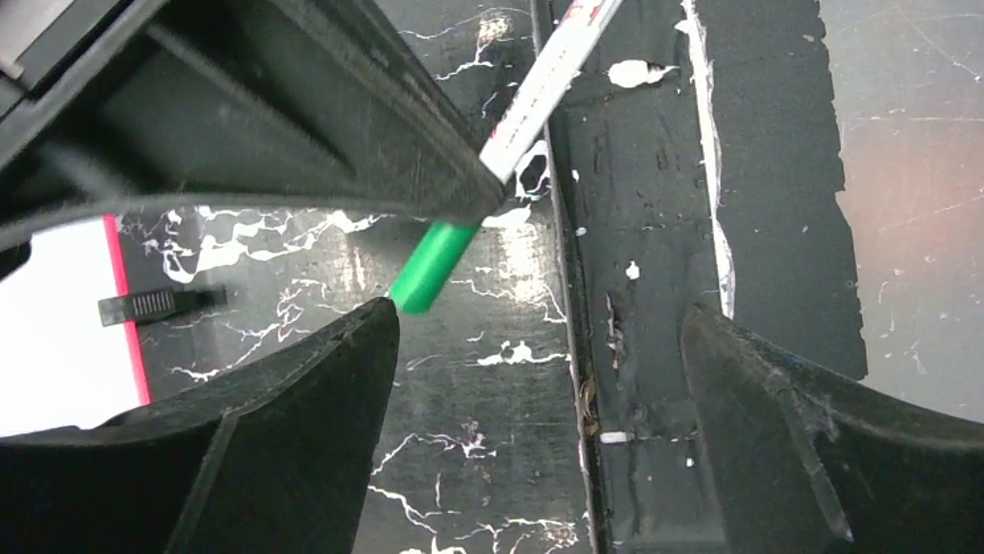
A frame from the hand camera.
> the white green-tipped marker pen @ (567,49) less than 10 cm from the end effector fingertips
yep
